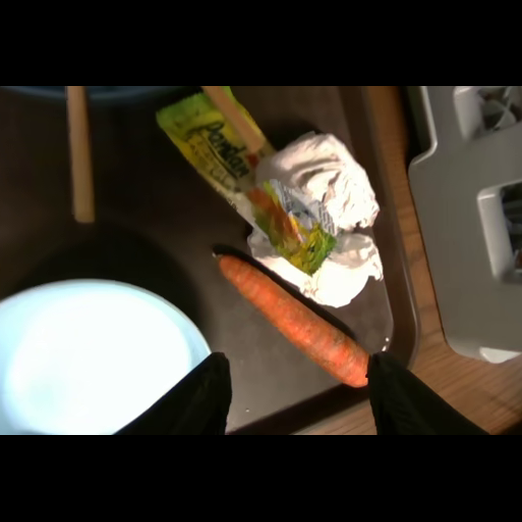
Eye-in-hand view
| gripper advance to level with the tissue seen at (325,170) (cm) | 12.4 |
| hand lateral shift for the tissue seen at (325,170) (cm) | 1.7 to the right |
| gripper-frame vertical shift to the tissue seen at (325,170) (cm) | 3.0 up |
